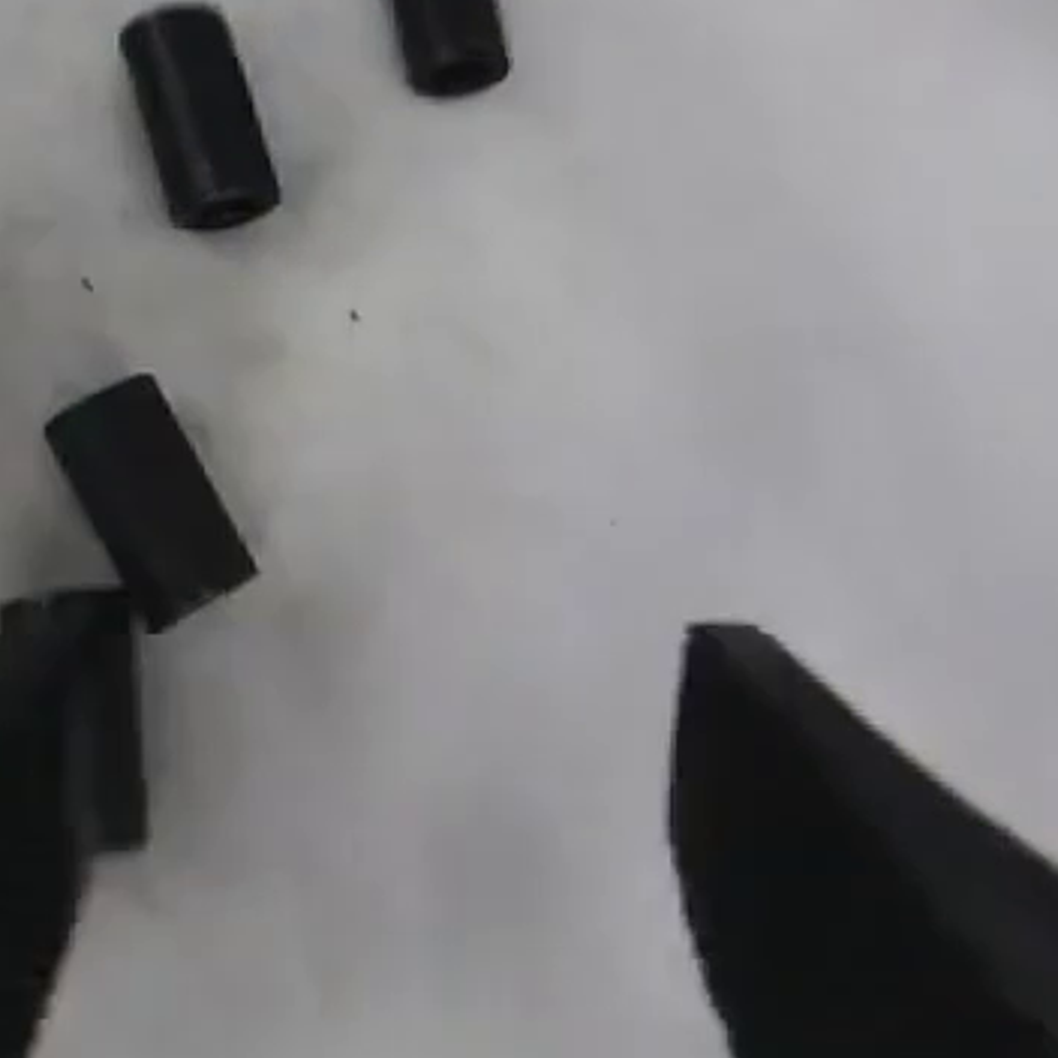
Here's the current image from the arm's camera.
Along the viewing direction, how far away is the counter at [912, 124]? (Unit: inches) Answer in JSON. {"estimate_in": 11}
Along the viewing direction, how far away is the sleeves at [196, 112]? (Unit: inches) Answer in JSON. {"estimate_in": 9}
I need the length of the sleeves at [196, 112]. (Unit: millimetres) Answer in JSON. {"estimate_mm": 35}
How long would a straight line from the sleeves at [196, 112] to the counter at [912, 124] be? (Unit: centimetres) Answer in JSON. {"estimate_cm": 14}
